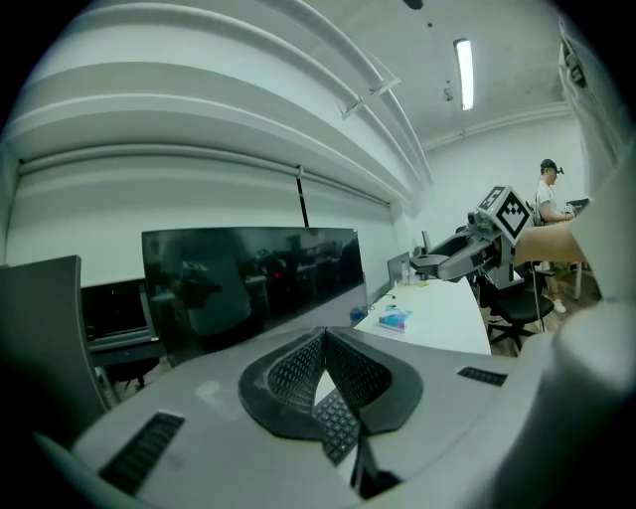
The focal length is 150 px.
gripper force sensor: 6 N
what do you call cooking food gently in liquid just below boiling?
simmering
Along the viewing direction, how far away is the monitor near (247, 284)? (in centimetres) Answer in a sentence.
Relative to the camera, the monitor near (247, 284) sits at a depth of 27.0 cm.
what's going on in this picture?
a fisheye view from a gripper shows a white-walled room with a big dark screen, a white table, another gripper device with black and white markers held up on the right, and a person in a cap in the background.
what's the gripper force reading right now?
6 N
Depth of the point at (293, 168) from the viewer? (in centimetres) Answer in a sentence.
The distance from the camera to the point at (293, 168) is 90.7 cm.
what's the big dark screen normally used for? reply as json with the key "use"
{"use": "displaying video or images"}
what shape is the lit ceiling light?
it's a long, thin rectangle.
